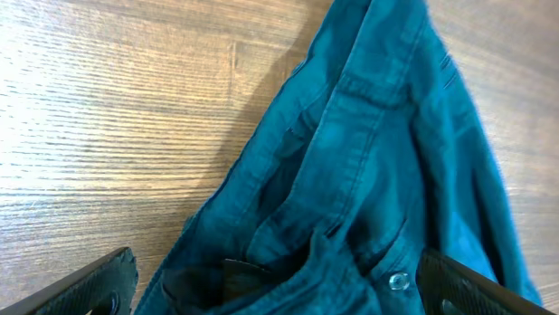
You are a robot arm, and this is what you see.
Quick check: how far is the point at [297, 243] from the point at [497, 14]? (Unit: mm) 326 mm
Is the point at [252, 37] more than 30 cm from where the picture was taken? No
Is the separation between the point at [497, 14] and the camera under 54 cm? Yes
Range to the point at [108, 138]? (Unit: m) 0.158 m
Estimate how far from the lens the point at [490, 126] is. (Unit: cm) 31.3 cm
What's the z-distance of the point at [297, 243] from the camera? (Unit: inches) 7.7 in
